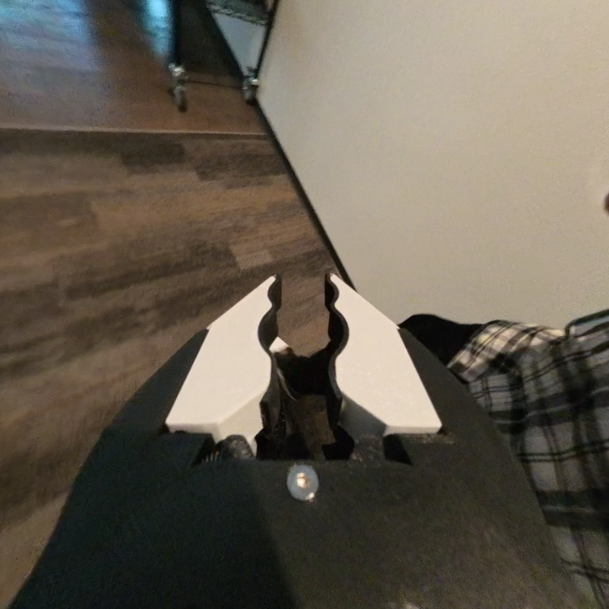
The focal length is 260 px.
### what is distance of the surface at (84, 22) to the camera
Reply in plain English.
Depth: 1242 mm.

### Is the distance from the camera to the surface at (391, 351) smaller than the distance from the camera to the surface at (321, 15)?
Yes.

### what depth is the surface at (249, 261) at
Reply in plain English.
1239 mm from the camera.

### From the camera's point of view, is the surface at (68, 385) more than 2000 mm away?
No.

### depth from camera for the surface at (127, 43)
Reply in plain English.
Somewhere near 1317 mm.

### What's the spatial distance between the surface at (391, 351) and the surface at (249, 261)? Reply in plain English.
Around 1213 mm, point to point.

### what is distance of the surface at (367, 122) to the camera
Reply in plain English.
Looks like 1034 mm.

